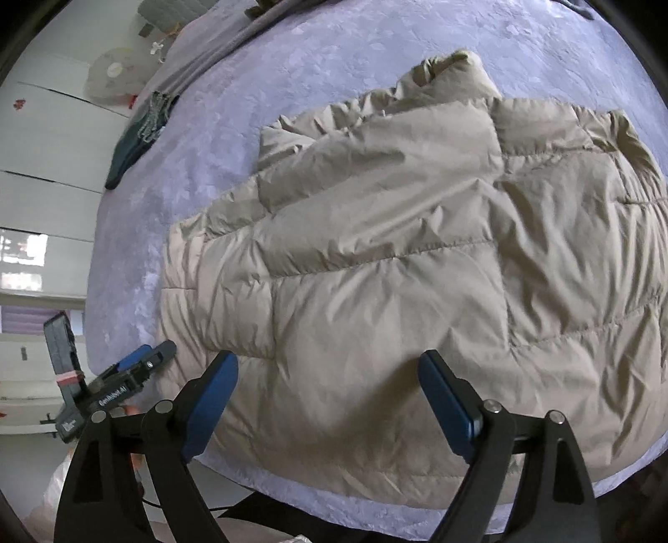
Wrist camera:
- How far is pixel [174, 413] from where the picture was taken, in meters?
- Roughly 0.064 m from the viewpoint.
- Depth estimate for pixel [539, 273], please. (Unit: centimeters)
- 9.5 cm or so.
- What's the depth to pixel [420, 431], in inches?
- Pixel [420, 431] sits about 4.3 in away.
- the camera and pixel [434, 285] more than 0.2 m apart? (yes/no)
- No
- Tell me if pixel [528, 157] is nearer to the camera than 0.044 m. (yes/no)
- No
